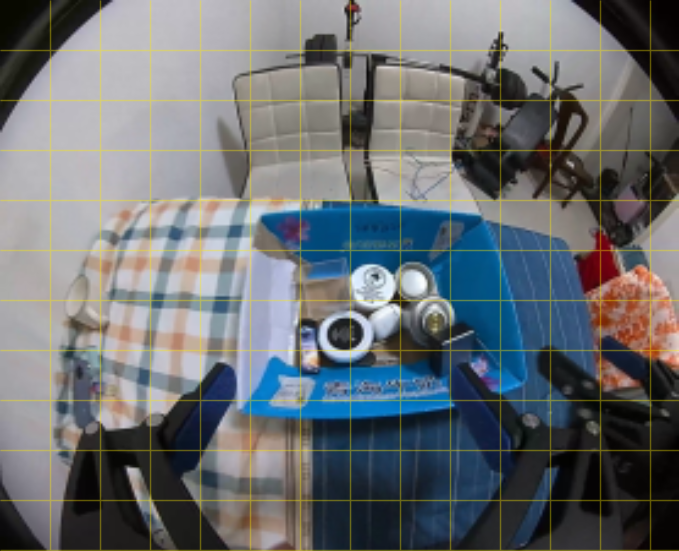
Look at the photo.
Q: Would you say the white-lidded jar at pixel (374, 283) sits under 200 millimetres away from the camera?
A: no
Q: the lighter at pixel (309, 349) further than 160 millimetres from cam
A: yes
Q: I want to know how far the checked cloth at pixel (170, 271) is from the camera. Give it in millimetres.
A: 421
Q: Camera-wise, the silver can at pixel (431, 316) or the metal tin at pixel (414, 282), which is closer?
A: silver can
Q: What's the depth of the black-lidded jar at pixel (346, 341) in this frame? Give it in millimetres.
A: 342
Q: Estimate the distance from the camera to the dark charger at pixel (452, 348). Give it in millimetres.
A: 295
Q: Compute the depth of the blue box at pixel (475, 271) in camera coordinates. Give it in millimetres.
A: 349
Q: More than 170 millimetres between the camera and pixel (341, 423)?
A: yes
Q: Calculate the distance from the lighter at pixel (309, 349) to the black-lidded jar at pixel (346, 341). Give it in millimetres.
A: 53
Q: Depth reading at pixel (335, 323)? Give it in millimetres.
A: 358
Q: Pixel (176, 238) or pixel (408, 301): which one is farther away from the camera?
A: pixel (176, 238)
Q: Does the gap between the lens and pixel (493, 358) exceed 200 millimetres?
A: yes
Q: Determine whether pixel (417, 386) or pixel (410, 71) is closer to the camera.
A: pixel (417, 386)
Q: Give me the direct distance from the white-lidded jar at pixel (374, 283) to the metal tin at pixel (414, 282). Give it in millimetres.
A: 65
